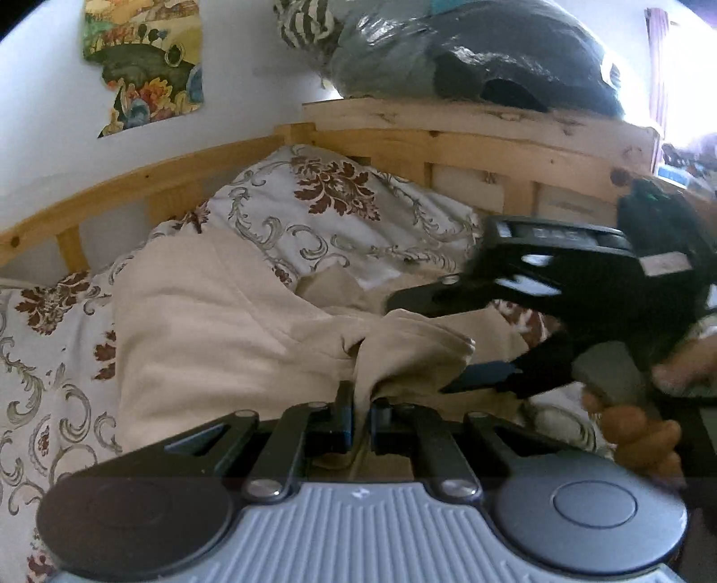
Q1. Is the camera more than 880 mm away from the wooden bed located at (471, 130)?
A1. no

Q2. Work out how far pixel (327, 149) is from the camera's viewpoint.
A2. 652 mm

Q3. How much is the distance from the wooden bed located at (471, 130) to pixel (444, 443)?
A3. 507 mm

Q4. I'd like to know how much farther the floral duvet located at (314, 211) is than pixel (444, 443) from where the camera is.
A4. 409 mm

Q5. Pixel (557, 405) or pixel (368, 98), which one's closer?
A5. pixel (557, 405)

